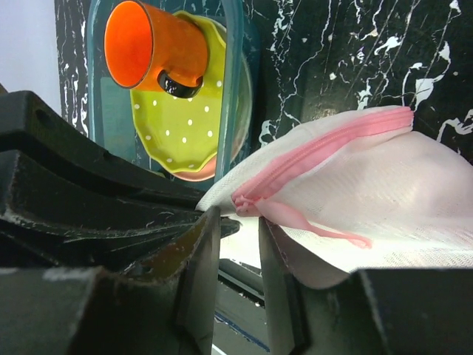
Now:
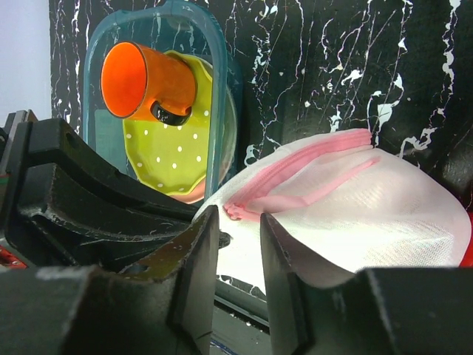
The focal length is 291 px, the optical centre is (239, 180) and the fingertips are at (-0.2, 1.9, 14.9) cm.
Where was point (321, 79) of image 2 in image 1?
[350, 47]
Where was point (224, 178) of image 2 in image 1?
[236, 156]
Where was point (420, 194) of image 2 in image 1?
[464, 193]
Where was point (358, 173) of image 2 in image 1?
[391, 164]
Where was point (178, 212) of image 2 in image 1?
[180, 198]
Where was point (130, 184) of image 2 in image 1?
[123, 168]
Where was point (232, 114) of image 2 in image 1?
[247, 85]
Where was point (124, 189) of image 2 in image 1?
[115, 175]
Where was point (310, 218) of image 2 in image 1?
[330, 215]
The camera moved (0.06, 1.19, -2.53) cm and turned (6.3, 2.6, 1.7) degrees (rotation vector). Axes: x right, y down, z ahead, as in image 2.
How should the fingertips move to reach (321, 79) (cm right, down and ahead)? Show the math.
In image 1: (350, 47)
Lens distortion: small
With the camera's turn undone = (350, 47) rotated by (-6.3, -2.6, -1.7) degrees = (328, 83)
Parallax in x = 328 - 321 = 7 px, too small to triangulate
Estimated depth ≈ 31.1 cm
Right of the camera = (x - centre x) × depth / focal length = (321 - 239) × 31.1 / 291 = 8.8 cm
Down from the camera = (y - centre y) × depth / focal length = (79 - 180) × 31.1 / 291 = -10.8 cm
Offset = (right, down, depth) - fingertips = (8.8, -10.8, 31.1) - (-0.2, 1.9, 14.9) = (9.0, -12.7, 16.2) cm
If I closed now, would that point be between the fingertips? no
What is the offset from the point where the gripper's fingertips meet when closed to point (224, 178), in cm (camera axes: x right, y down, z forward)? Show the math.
In image 1: (236, 156)
Lens distortion: small
With the camera's turn undone = (236, 156) rotated by (-6.3, -2.6, -1.7) degrees = (223, 188)
Parallax in y = 188 - 178 = 10 px
Pixels from centre = 188 - 180 = 8 px
Depth = (focal length × move down - pixels from centre × move ahead) / parallax = (291 × 1.19 - 8 × (-2.53)) / 10 = (346.29 - (-20.24)) / 10 = 366.53 / 10 = 36.7 cm
Right of the camera = (x - centre x) × depth / focal length = (224 - 239) × 36.7 / 291 = -1.9 cm
Down from the camera = (y - centre y) × depth / focal length = (178 - 180) × 36.7 / 291 = -0.3 cm
Offset = (right, down, depth) - fingertips = (-1.9, -0.3, 36.7) - (-0.2, 1.9, 14.9) = (-1.7, -2.2, 21.8) cm
If I closed now, would that point be between the fingertips? no
